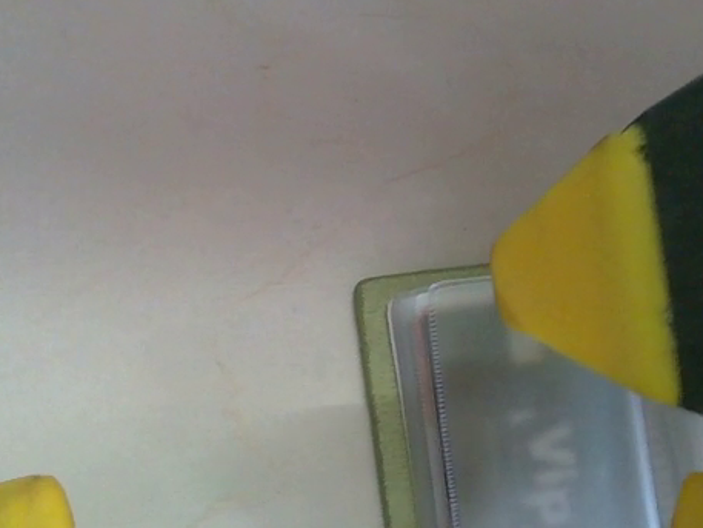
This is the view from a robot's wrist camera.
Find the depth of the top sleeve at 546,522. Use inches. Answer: The camera is 5.8 in from the top sleeve at 546,522.
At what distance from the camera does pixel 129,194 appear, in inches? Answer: It's roughly 5.9 in from the lens.
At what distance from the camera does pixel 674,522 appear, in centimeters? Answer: Its depth is about 9.2 cm.
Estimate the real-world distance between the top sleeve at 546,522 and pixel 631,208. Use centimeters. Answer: Approximately 10.3 cm.
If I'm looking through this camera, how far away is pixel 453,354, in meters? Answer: The camera is 0.149 m from pixel 453,354.
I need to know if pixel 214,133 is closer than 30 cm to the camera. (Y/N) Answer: Y
